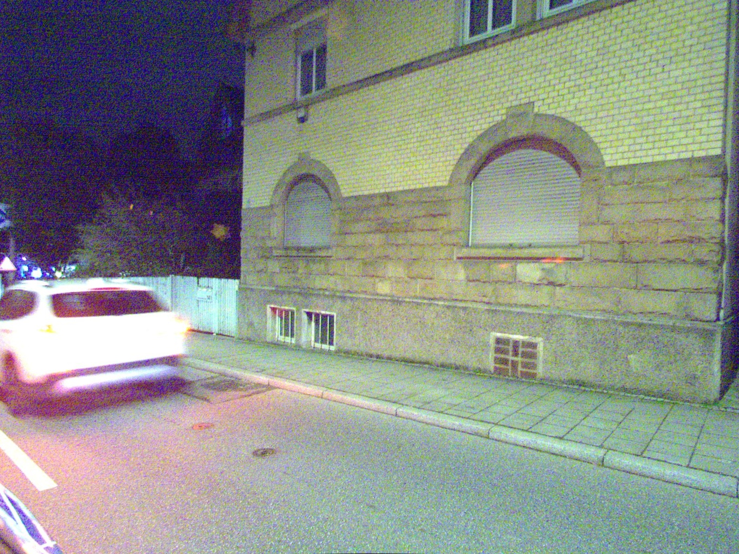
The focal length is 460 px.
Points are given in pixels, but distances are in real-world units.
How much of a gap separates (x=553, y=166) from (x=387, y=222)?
2.82 metres

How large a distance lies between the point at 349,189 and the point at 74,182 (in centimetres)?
3005

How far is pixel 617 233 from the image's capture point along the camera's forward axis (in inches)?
220

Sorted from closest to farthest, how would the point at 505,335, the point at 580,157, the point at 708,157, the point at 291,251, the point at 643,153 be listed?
1. the point at 708,157
2. the point at 643,153
3. the point at 580,157
4. the point at 505,335
5. the point at 291,251

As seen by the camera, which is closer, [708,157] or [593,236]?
[708,157]

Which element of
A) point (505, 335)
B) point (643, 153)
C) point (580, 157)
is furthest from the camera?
point (505, 335)

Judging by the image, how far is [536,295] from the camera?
6.21 meters

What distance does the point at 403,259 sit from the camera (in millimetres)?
7750

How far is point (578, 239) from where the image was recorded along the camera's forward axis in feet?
19.9

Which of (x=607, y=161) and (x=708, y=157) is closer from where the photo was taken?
(x=708, y=157)

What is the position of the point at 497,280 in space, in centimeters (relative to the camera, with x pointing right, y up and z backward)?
(183, -5, -659)

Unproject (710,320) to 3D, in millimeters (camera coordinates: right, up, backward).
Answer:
(3689, -458, -4957)

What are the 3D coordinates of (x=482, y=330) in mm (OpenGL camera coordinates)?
(1644, -751, -6655)

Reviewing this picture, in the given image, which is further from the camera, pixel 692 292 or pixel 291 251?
pixel 291 251

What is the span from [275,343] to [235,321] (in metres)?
1.65

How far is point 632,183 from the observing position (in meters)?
5.46

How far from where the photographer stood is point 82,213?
28.4 meters

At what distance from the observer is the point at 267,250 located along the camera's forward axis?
10.2 m

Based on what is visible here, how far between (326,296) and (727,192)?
20.6 feet

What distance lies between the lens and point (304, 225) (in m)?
9.80

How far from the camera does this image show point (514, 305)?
6.35 meters

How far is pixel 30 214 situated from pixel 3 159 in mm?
3327

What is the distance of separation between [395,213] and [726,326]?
4.76 m
